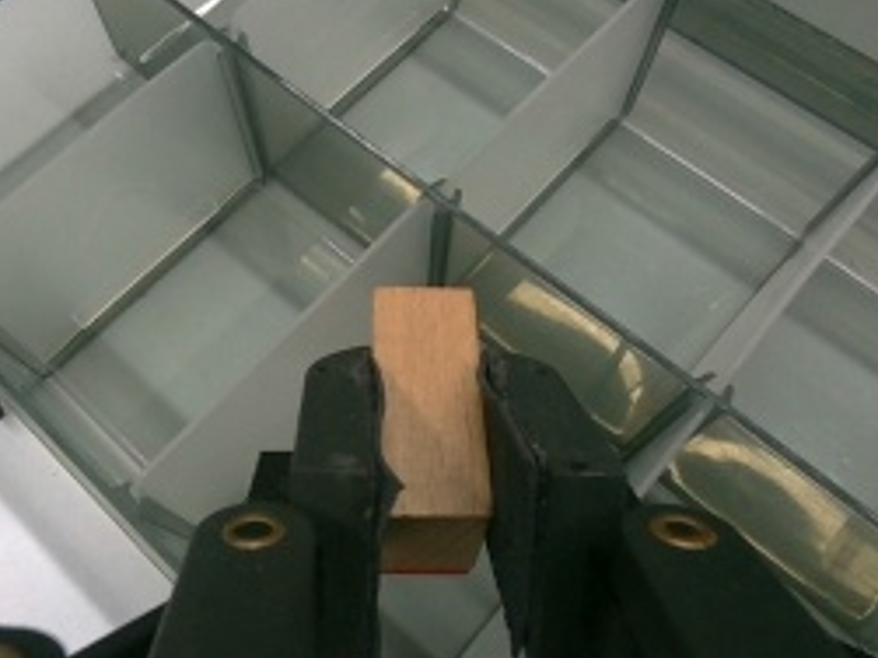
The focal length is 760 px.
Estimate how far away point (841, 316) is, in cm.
14.8
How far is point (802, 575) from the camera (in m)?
0.124
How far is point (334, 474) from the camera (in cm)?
6.6
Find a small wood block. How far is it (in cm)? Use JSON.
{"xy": [432, 435], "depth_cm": 8.7}
